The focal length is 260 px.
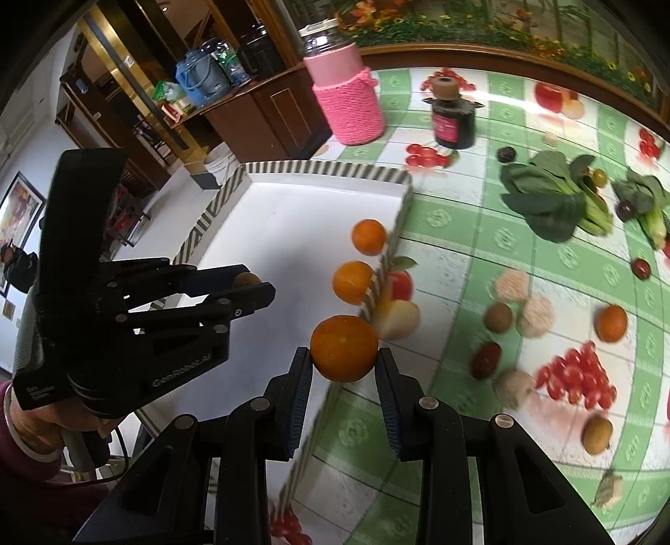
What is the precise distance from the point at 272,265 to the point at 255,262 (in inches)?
0.93

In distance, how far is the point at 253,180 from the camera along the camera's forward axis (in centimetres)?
31.7

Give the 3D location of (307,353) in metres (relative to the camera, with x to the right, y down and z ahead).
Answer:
(-0.016, 0.029, 0.113)

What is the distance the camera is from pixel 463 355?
0.17 metres

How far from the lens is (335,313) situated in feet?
0.69

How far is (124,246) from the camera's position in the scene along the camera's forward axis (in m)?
2.33

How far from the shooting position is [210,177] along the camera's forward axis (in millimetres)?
1744

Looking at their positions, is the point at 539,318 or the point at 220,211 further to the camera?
the point at 220,211

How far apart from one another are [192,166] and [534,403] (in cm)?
236.2

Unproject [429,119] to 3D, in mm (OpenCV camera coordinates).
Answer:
(132, -255, 313)

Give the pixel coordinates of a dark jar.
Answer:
(453,113)

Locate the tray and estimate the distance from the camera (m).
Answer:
(293, 210), 0.277 m

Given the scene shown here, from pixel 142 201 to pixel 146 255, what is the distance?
5.420 ft

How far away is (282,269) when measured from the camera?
0.806 feet

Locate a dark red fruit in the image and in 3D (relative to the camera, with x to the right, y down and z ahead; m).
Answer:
(486,359), at (0.098, 0.048, 0.151)

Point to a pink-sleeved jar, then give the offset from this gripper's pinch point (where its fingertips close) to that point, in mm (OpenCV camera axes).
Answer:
(348,101), offset (6, -267, 127)

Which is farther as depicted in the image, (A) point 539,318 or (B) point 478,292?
(B) point 478,292

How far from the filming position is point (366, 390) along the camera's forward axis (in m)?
0.18

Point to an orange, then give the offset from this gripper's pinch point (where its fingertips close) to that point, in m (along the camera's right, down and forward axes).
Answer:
(344, 349), offset (0.000, -0.011, -0.021)

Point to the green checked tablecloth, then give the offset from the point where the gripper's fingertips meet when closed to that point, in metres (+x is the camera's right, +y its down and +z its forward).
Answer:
(461, 235), offset (0.107, -0.085, 0.084)

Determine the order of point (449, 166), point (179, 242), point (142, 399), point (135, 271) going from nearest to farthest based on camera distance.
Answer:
1. point (142, 399)
2. point (135, 271)
3. point (449, 166)
4. point (179, 242)

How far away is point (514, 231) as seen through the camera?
0.20 m

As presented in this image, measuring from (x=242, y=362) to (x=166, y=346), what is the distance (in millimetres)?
127
